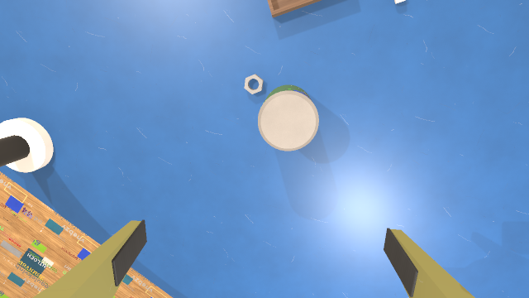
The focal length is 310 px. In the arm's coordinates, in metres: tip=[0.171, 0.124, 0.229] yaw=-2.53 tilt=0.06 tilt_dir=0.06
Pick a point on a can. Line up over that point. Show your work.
Can: at (288, 118)
Spot straight below the gripper: (280, 121)
Gap right in the image ≈ 0.010 m
Gap up in the image ≈ 0.004 m
Image right, in the arm's axes = (cos(yaw), sin(yaw)) = (cos(-2.53), sin(-2.53)) = (-0.819, -0.574)
Image up, in the arm's axes = (-sin(yaw), cos(yaw)) = (0.574, -0.819)
Move = gap right · image right + gap up · image up = 0.010 · (-0.819, -0.574) + 0.004 · (0.574, -0.819) = (-0.006, -0.009) m
New position = tip + move = (0.171, 0.124) + (-0.006, -0.009) = (0.165, 0.115) m
Distance to move = √((-0.006)² + (-0.009)²) = 0.011 m
Lined up before moving (within 0.02 m)? 0.011 < 0.02, so yes
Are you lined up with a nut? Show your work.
Nut: at (249, 88)
Spot straight below the gripper: (280, 121)
Gap right in the image ≈ -0.050 m
Gap up in the image ≈ 0.030 m
Image right, in the arm's axes = (cos(yaw), sin(yaw)) = (cos(-2.53), sin(-2.53)) = (-0.819, -0.574)
Image up, in the arm's axes = (-sin(yaw), cos(yaw)) = (0.574, -0.819)
Move = gap right · image right + gap up · image up = -0.050 · (-0.819, -0.574) + 0.030 · (0.574, -0.819) = (0.058, 0.004) m
New position = tip + move = (0.171, 0.124) + (0.058, 0.004) = (0.229, 0.128) m
Distance to move = √(0.058² + 0.004²) = 0.058 m
Lined up (within 0.02 m)? 0.058 ≥ 0.02, so no
